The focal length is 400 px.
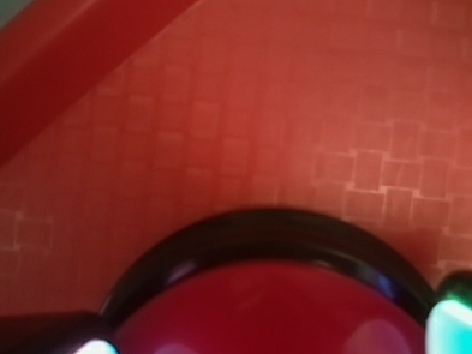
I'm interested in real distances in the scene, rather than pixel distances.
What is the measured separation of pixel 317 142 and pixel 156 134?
1.51 inches

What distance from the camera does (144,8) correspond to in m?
0.092

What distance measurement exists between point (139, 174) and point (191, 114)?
0.019 m

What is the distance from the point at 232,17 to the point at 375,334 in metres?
0.078

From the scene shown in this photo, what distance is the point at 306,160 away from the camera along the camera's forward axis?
0.307 ft

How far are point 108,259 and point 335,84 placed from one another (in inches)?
2.70

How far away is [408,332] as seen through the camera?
2.88 inches

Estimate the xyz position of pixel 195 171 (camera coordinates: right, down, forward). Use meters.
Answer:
(-0.010, -0.001, 0.096)

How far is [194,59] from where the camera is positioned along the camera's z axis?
0.318 feet

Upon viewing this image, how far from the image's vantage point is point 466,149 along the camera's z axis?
90 mm

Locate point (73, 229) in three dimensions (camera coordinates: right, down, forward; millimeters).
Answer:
(-39, 13, 97)

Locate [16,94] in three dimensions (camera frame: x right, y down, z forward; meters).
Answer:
(-0.048, -0.018, 0.089)

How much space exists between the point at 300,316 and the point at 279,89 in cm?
5.2

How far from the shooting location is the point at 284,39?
0.095 metres

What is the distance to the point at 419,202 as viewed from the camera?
0.091 m

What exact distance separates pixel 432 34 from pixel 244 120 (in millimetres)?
51

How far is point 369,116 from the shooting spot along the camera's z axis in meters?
0.093

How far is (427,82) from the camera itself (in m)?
0.092
